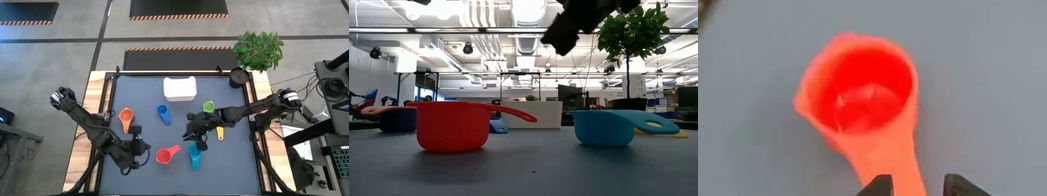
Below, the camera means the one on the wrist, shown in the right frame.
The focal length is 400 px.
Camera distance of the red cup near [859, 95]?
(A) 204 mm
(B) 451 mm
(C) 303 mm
C
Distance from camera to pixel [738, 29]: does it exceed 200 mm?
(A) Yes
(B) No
A
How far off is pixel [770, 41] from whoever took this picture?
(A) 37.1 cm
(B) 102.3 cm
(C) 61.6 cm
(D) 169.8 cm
A
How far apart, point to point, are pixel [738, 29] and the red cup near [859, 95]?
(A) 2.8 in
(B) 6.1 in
B
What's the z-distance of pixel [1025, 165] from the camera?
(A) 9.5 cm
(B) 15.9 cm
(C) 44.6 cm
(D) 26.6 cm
D
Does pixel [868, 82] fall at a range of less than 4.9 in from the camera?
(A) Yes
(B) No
B
